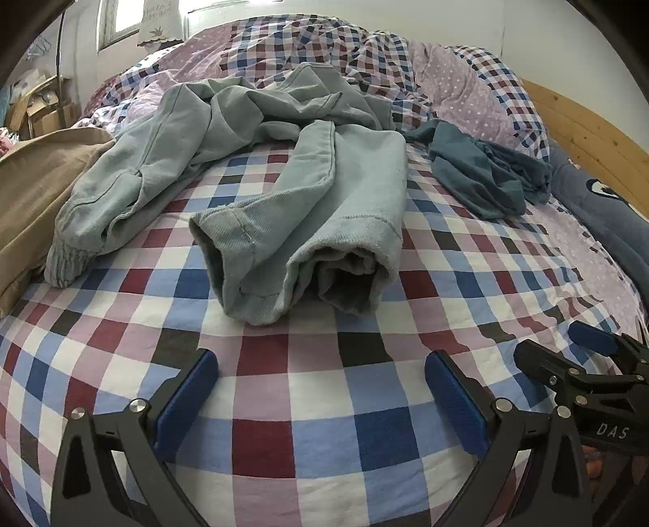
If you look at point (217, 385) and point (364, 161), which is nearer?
point (217, 385)

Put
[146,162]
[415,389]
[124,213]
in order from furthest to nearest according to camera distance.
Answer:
[146,162] → [124,213] → [415,389]

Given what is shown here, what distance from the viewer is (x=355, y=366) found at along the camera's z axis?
11.3 cm

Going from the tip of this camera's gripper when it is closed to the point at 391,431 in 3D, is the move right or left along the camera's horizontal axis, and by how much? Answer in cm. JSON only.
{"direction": "right", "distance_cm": 3.0}

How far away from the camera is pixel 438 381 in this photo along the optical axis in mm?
94

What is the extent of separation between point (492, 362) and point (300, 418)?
0.376 feet

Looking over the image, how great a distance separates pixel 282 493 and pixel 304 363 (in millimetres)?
61

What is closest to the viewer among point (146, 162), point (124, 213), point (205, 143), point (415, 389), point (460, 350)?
point (415, 389)

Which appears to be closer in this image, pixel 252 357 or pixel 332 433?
pixel 332 433

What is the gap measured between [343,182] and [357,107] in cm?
26.9

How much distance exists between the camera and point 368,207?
11.2 cm

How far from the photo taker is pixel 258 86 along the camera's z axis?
400 mm

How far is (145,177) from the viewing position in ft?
0.568

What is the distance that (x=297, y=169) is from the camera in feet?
0.760

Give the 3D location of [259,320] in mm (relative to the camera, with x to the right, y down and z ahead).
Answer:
(-31, 20, 126)

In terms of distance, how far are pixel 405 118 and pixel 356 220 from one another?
1.651 feet

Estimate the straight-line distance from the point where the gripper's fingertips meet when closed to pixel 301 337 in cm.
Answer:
1.2

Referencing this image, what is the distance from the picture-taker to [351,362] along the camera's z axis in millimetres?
115

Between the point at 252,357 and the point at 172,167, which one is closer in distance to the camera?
the point at 252,357

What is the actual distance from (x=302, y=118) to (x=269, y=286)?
12.18 inches

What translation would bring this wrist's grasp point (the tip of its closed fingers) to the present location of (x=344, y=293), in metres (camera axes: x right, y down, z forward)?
(0.015, -0.028, 0.008)

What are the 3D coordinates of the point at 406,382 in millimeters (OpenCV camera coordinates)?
(41, 47, 106)

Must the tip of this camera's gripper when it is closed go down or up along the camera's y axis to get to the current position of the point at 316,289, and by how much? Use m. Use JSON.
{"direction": "up", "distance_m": 0.030}

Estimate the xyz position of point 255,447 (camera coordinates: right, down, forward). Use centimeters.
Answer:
(-2.5, 6.5, 8.0)

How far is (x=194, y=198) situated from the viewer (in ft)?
0.701

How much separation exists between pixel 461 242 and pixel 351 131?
24.3 centimetres

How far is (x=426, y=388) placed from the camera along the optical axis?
0.337 ft
